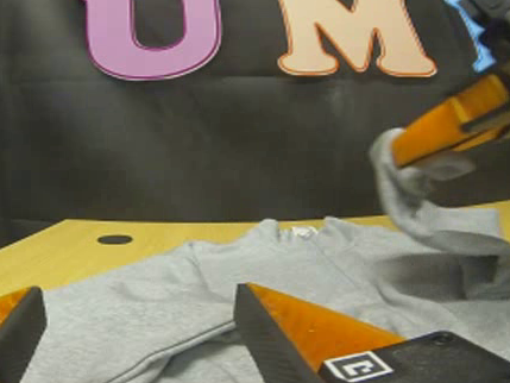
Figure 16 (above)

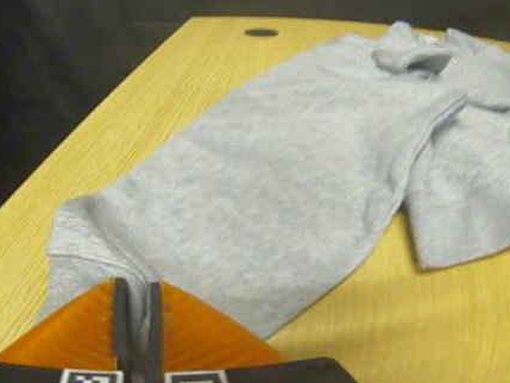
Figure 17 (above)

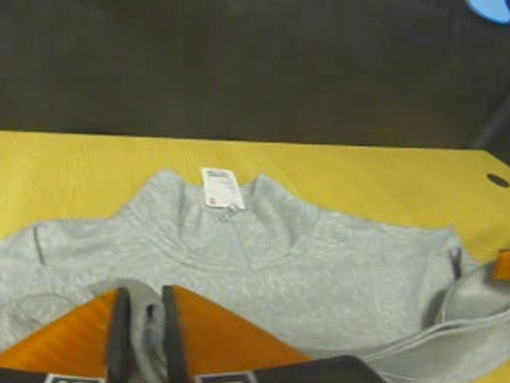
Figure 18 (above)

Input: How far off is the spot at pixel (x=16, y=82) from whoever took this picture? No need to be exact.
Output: approx. 425 mm
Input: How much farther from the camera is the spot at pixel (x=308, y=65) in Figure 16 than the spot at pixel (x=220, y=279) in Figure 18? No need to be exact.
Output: 447 mm
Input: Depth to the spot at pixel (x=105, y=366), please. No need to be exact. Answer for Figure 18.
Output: approx. 80 mm
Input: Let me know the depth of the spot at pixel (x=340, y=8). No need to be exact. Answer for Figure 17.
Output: approx. 734 mm
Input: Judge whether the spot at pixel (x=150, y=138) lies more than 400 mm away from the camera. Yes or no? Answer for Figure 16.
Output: yes
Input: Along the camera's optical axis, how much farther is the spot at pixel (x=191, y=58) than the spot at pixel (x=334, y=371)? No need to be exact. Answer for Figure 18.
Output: approx. 409 mm
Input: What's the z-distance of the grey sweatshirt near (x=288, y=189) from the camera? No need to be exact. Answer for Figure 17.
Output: approx. 241 mm
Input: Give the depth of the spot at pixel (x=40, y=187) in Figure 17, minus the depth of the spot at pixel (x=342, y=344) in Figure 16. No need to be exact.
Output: 139 mm
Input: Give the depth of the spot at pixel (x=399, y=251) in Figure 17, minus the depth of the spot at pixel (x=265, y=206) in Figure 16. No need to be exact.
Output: -564 mm
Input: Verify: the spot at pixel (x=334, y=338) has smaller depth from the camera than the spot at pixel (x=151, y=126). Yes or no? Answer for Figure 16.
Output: yes
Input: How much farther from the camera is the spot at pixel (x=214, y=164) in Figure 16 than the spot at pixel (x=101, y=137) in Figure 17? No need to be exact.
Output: 472 mm
